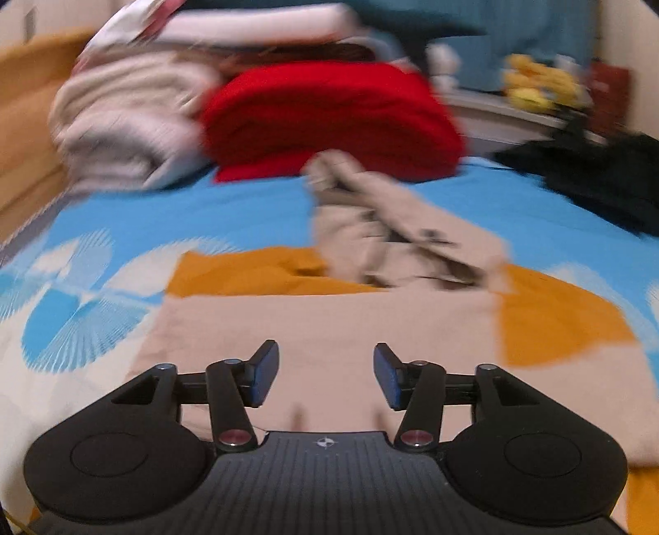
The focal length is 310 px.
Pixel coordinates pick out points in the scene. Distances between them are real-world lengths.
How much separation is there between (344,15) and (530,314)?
0.70 m

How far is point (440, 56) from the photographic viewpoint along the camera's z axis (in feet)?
2.87

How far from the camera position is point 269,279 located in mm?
357

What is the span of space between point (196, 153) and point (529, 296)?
2.355ft

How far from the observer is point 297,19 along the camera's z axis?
500 mm

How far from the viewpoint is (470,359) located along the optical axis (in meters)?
0.26

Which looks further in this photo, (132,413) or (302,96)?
(302,96)

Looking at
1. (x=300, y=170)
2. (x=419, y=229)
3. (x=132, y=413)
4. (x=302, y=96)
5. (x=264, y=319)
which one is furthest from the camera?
(x=300, y=170)

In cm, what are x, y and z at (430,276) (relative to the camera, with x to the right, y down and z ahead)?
(12.6, 0.1, 36.5)

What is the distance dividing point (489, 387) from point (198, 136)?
751mm

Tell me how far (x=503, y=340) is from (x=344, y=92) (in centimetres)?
49.4

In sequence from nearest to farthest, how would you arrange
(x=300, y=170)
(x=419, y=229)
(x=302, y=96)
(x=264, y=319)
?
1. (x=264, y=319)
2. (x=419, y=229)
3. (x=302, y=96)
4. (x=300, y=170)

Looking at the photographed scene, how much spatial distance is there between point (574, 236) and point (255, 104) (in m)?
0.69

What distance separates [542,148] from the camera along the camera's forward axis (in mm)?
732

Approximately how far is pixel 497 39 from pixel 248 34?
1538mm

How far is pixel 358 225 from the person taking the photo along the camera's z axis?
36.2 centimetres

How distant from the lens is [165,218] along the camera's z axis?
0.55 m

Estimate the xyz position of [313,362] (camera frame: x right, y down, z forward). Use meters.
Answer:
(-0.014, 0.078, 0.270)

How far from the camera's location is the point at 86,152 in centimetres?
63.2

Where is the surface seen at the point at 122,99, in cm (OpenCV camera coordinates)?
(-54.3, -46.7, 57.3)

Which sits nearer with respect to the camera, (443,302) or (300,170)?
(443,302)

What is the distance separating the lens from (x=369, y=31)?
596mm
